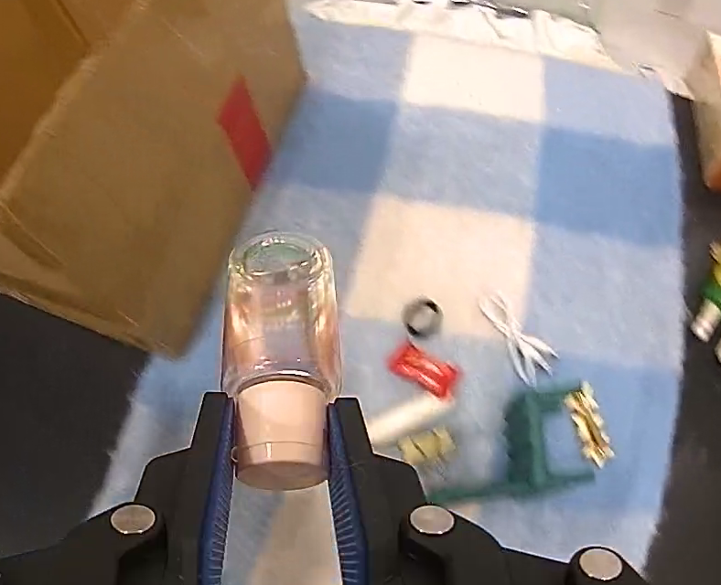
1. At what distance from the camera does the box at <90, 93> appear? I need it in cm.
About 22.8cm.
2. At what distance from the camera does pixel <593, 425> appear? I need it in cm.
About 36.0cm.
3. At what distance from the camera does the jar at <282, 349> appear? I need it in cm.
About 11.0cm.
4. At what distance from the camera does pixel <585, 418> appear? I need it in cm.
About 36.4cm.
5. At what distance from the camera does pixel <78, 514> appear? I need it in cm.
About 35.6cm.
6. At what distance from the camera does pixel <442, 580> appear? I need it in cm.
About 6.8cm.
